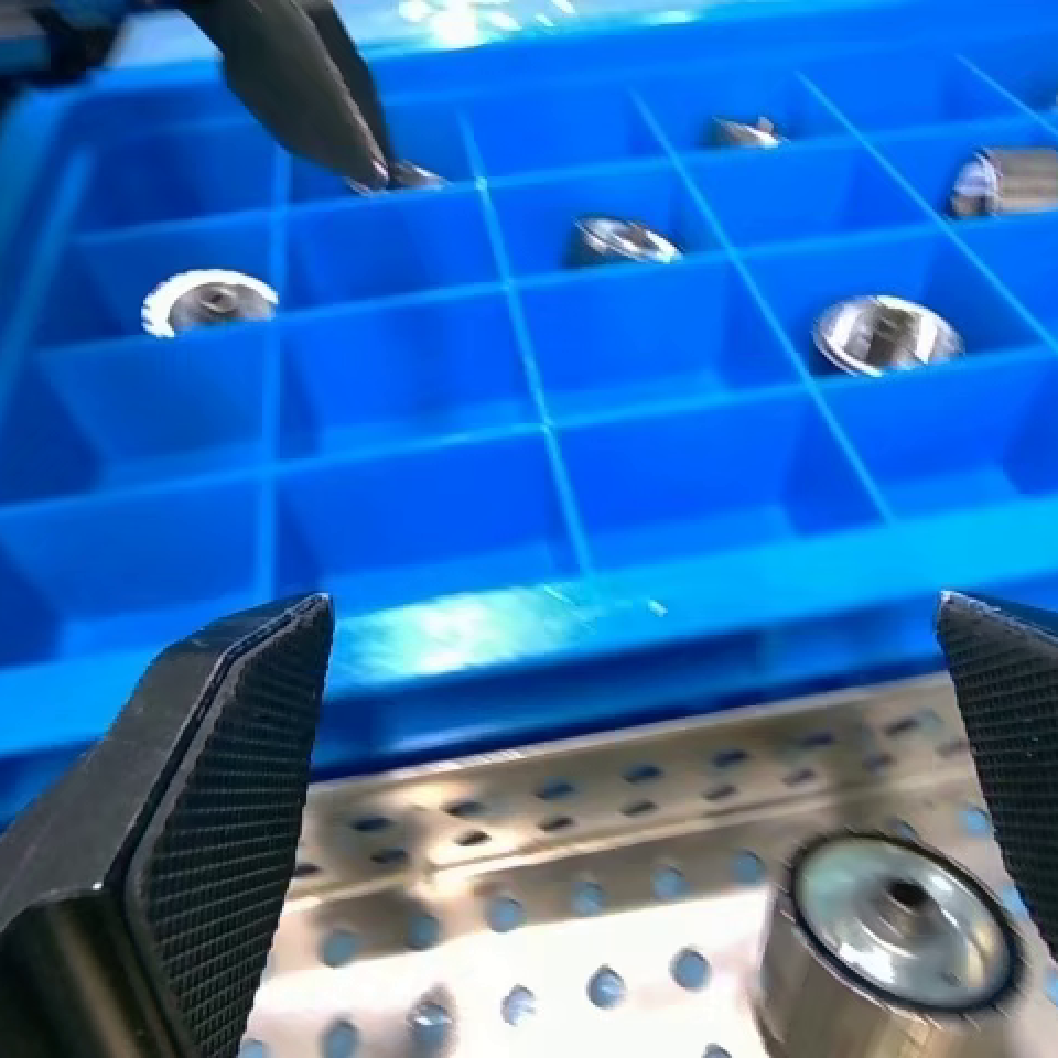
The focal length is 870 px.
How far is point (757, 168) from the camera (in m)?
0.24
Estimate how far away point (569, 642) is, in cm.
11.9
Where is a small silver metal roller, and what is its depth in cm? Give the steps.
Location: (876, 331)
Opposite edges: (814, 336), (959, 336)
Span in pixels = 959 - 814 = 145 px
Real span ≈ 3.3 cm
Distance = focal length · real span / span in pixels = 870 · 3.3 / 145 = 19.8 cm
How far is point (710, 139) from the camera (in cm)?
27.7
